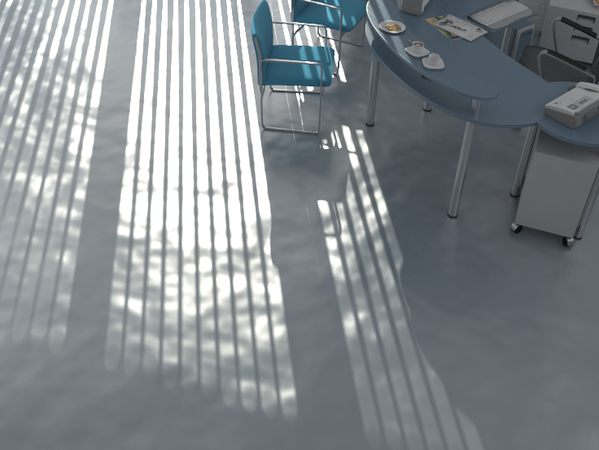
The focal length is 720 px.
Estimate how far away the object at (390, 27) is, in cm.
428.2
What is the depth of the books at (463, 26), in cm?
466.5
